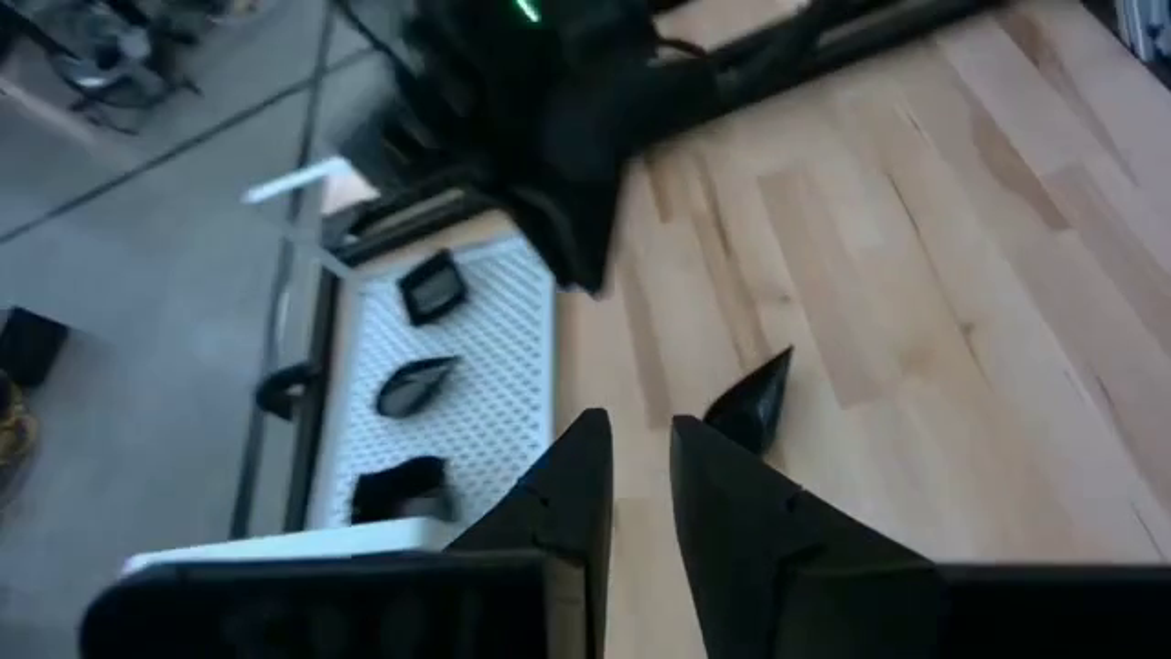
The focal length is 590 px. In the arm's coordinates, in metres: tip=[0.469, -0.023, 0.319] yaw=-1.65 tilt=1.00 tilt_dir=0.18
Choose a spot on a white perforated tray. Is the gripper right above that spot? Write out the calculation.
White perforated tray: pixel (485, 423)
Where the gripper would land: (808, 641)
Offset right in the image ~ -0.223 m
Offset up in the image ~ 0.174 m
Image right, in the arm's axes = (cos(yaw), sin(yaw)) = (cos(-1.65), sin(-1.65)) = (-0.079, -0.997)
Image up, in the arm's axes = (-sin(yaw), cos(yaw)) = (0.997, -0.079)
Move = offset right * image right + offset up * image up = -0.223 * (-0.079, -0.997) + 0.174 * (0.997, -0.079) = (0.191, 0.209) m
New position = tip + move = (0.469, -0.023) + (0.191, 0.209) = (0.660, 0.186) m
Length of the move = sqrt(0.191**2 + 0.209**2) = 0.283 m
Lined up (within 0.02 m)? 0.283 >= 0.02, so no
